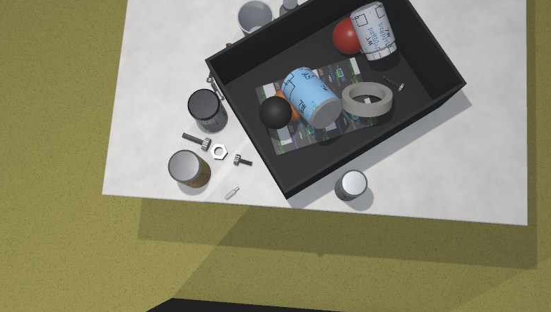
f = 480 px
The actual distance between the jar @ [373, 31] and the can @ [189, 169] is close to 45.7 cm.
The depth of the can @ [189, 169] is 94.2 cm.
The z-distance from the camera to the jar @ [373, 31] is 95.7 cm.
